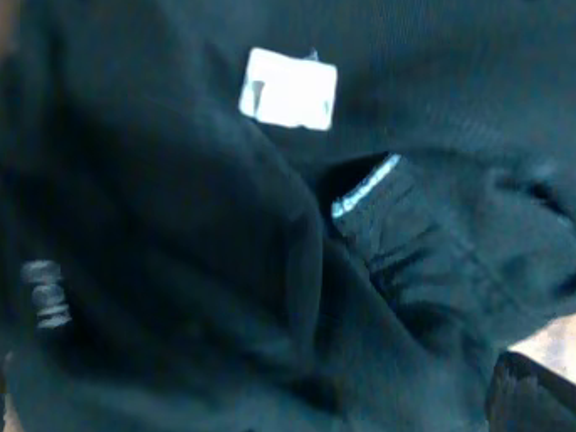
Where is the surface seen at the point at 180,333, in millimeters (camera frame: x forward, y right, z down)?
(153, -30, 33)

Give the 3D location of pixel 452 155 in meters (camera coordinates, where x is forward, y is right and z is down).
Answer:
(0.177, 0.052, -0.019)

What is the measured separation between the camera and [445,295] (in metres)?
0.188

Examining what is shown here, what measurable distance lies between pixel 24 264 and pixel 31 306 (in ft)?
0.040

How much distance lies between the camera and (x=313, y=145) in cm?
17.8

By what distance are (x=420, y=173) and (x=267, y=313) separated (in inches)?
2.67

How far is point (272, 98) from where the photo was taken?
18.0cm

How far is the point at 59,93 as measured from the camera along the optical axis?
152 mm

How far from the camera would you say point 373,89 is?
18.3 cm

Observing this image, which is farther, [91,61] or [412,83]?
[412,83]

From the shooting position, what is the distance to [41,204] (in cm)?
15.2

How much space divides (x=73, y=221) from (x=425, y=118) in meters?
0.112

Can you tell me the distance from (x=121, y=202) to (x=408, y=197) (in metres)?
0.090

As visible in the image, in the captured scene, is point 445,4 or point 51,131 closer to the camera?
point 51,131

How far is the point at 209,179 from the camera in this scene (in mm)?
145

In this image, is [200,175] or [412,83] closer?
[200,175]

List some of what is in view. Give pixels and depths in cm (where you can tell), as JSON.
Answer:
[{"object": "faint logo", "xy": [42, 291], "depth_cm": 15.2}, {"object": "garment", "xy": [319, 219]}, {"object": "small white tag", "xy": [289, 88], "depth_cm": 18.2}]

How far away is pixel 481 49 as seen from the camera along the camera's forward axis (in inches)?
7.27
